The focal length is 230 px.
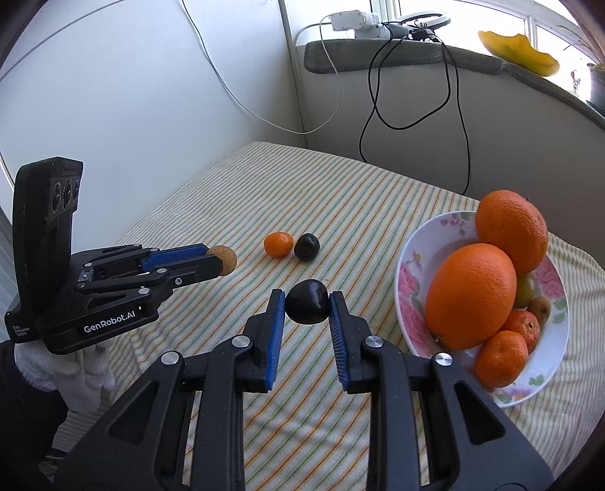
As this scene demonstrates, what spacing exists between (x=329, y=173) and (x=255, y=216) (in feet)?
0.395

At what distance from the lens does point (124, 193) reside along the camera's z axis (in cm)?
29.6

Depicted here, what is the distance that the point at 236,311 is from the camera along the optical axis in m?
0.189

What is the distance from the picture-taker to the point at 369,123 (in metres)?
0.446

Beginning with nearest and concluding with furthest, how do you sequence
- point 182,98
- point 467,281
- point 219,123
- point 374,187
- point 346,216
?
point 467,281, point 346,216, point 374,187, point 182,98, point 219,123

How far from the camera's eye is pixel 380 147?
0.471 metres

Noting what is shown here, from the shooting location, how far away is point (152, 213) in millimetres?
337

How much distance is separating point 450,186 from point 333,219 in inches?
13.49

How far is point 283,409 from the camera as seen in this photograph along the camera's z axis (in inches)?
5.03

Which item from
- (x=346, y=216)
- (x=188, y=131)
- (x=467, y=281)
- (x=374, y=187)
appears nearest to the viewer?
(x=467, y=281)

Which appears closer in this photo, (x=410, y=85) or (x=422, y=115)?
(x=410, y=85)

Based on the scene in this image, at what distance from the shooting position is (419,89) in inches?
12.81

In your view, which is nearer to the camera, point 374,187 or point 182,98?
point 374,187

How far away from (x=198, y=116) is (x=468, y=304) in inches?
18.05

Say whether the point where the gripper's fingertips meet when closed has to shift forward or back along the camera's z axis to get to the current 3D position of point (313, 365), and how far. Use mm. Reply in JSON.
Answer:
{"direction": "forward", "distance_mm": 20}

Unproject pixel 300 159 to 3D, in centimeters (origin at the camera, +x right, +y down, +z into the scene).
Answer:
(-0.6, -12.7, 35.8)

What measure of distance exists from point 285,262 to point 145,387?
0.179 meters

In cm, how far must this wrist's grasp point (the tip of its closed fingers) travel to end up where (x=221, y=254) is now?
8.3

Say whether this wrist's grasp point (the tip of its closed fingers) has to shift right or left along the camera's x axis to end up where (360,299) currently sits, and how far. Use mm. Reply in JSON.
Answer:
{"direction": "right", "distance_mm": 45}

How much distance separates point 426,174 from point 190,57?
52.3 centimetres

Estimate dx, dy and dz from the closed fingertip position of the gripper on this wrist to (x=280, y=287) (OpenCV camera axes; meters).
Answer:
(-0.022, 0.006, 0.075)

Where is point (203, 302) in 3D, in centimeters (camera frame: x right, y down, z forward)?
(-9.5, 6.0, 20.1)

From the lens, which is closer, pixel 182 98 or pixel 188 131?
pixel 182 98

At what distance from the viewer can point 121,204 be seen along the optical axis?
297 millimetres

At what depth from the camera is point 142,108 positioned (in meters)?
0.261

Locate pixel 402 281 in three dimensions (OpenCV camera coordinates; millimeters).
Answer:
(69, 30, 153)

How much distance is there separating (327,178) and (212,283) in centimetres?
19.8
